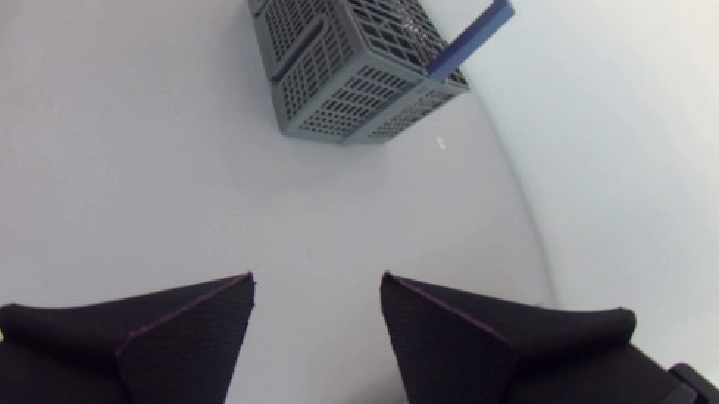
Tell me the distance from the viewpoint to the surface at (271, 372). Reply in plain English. In this image, the depth of the surface at (271, 372) is roughly 8.0 inches.
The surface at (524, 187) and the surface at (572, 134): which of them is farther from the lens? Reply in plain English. Between the surface at (524, 187) and the surface at (572, 134), the object deeper in the scene is the surface at (524, 187).
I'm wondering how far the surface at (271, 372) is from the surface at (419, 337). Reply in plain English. Measured in 3D, the distance from the surface at (419, 337) to the surface at (271, 372) is 6.2 inches.
